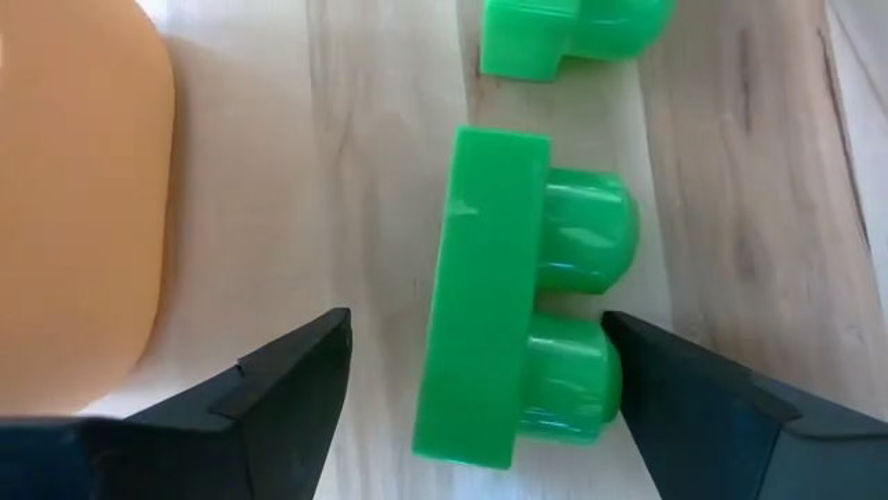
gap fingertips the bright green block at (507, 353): 3.4 centimetres
